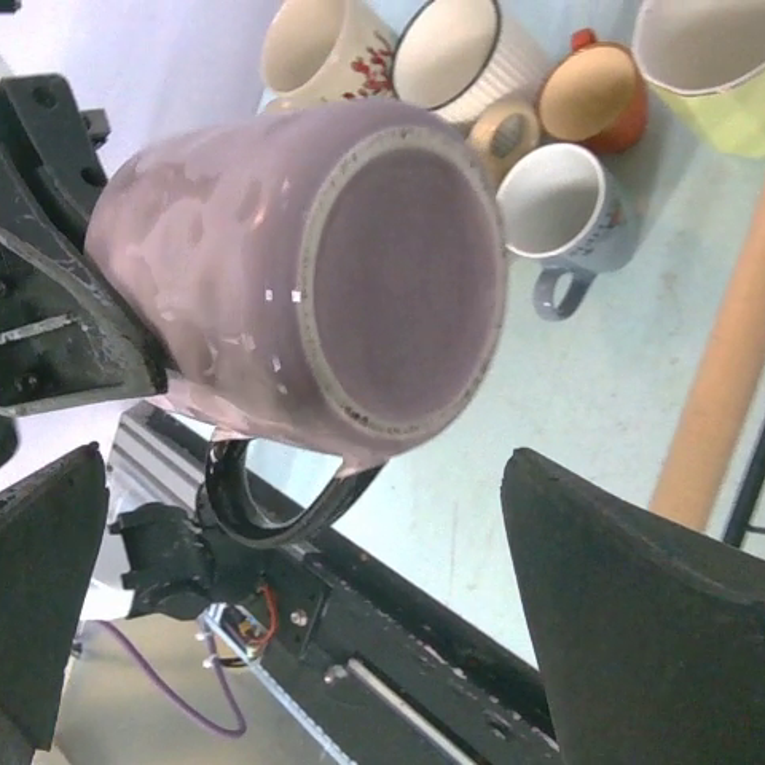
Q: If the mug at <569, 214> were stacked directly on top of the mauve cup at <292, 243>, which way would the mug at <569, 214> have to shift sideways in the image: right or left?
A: Left
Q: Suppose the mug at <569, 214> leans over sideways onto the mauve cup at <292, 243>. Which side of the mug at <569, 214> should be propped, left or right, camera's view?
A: Left
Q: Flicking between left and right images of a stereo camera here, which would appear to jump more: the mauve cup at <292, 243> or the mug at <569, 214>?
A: The mauve cup
